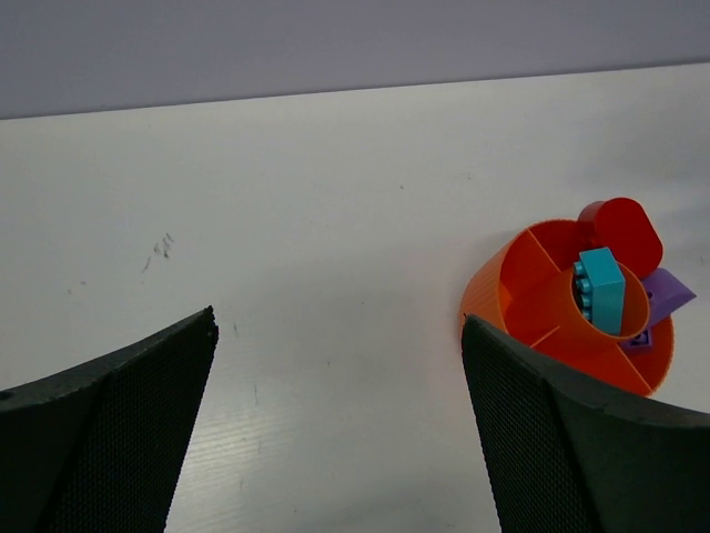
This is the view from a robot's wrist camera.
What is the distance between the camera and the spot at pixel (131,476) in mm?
95 millimetres
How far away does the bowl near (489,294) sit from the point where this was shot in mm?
322 millimetres
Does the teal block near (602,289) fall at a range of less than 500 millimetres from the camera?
Yes
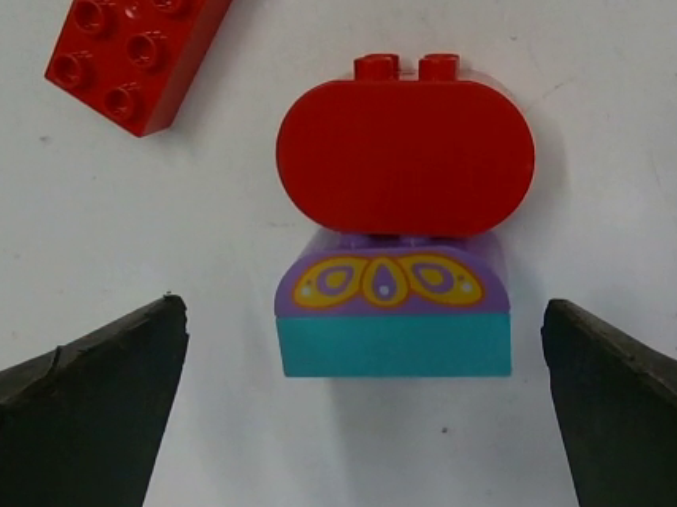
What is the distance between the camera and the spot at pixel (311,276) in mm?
167 millimetres
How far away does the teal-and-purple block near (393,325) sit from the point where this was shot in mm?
167 millimetres
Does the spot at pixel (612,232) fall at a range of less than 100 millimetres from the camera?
No
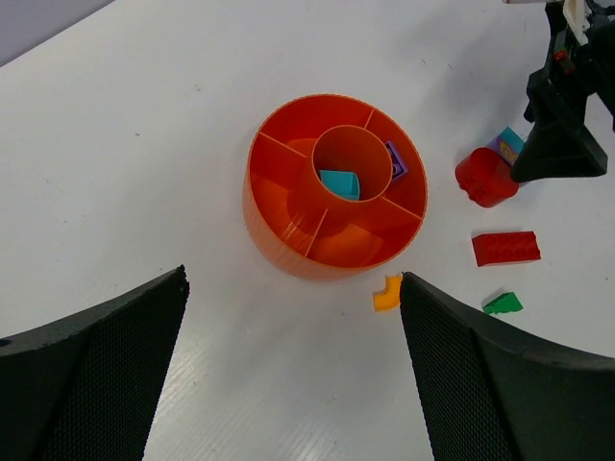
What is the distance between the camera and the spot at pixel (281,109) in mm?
298 millimetres
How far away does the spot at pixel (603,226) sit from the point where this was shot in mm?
441 millimetres
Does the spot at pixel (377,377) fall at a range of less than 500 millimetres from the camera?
Yes
